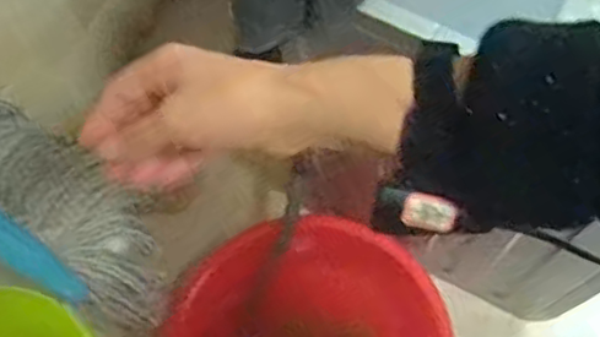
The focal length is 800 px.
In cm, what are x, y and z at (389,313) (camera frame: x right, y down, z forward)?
(15.9, 25.7, 139.4)

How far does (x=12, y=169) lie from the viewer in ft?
3.614

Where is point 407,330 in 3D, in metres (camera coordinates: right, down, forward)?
(0.191, 0.286, 1.382)

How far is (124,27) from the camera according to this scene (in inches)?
64.53

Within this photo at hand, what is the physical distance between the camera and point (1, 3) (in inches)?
50.11

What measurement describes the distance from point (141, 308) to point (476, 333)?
67.4cm

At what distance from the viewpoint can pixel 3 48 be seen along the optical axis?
4.366 feet

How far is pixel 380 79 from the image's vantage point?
411 mm

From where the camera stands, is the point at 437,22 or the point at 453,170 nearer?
the point at 453,170

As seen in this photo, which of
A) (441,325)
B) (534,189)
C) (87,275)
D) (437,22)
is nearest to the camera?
(534,189)

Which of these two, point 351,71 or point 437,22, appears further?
point 437,22

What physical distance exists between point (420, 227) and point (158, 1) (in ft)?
4.451

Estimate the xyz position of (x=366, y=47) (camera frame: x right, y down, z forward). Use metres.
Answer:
(0.059, -0.107, 0.709)

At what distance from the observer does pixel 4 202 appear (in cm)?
107.5

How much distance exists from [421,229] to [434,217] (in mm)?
11

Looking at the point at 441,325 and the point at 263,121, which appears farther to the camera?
the point at 441,325

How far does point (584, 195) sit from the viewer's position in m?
0.391

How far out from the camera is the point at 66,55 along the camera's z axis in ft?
4.937

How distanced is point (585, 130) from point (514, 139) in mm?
34

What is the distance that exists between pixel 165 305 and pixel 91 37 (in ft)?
1.793

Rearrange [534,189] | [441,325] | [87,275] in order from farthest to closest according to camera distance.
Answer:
[441,325], [87,275], [534,189]

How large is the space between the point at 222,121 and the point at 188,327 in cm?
100.5

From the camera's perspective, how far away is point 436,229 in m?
0.442
